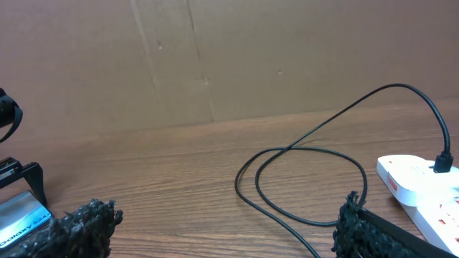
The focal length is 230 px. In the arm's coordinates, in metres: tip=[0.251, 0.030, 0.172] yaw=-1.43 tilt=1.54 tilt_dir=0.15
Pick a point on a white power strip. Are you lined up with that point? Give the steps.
White power strip: pixel (424, 189)
Spot straight below the gripper: below the image
Offset right in the image: about 0.194 m
Offset up in the image: about 0.128 m
Image right, in the arm's axes = (cos(yaw), sin(yaw)) = (cos(-1.43), sin(-1.43)) = (0.140, -0.990)
Image up, in the arm's axes = (-sin(yaw), cos(yaw)) = (0.990, 0.140)
Move = offset right * image right + offset up * image up = 0.194 * (0.140, -0.990) + 0.128 * (0.990, 0.140) = (0.154, -0.174) m
New position = tip + move = (0.251, 0.030) + (0.154, -0.174) = (0.405, -0.144) m
Length of the move = sqrt(0.154^2 + (-0.174)^2) = 0.232 m
Lined up (within 0.02 m)? 0.232 >= 0.02, so no
